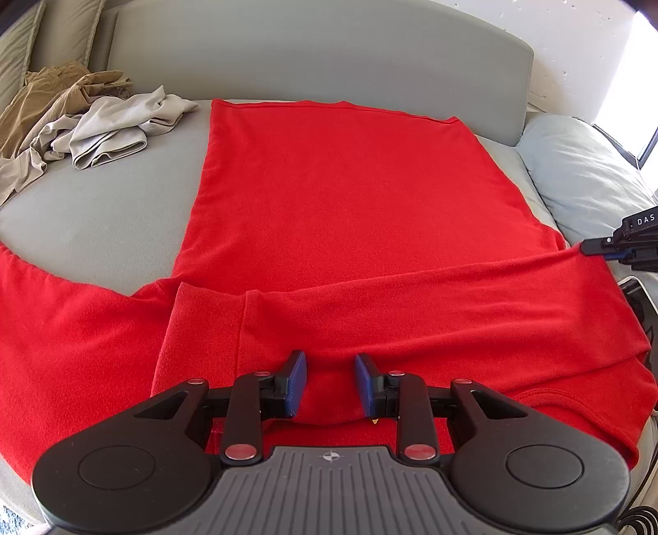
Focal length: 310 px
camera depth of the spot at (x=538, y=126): 44.4 cm
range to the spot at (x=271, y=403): 9.3 cm
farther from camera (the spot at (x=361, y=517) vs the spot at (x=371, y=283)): The spot at (x=371, y=283)
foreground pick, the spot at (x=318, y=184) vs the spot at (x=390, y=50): The spot at (x=318, y=184)
